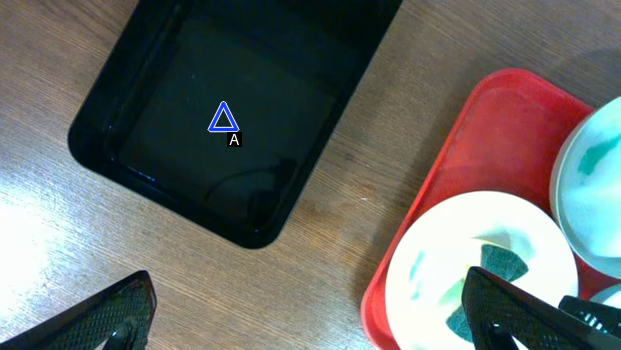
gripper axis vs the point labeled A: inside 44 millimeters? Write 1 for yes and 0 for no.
0

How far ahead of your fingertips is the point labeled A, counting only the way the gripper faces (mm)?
218 millimeters

